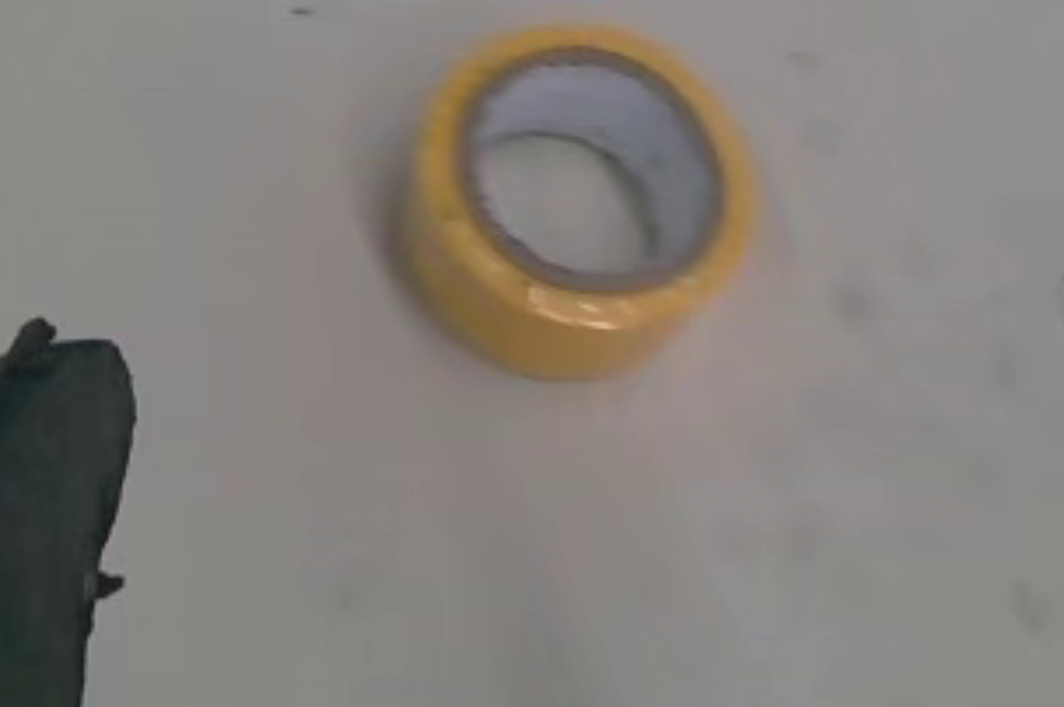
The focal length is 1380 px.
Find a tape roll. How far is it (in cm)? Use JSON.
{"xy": [603, 89], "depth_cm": 18.3}
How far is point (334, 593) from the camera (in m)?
0.16
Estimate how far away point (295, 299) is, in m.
0.17
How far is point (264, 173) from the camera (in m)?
0.18
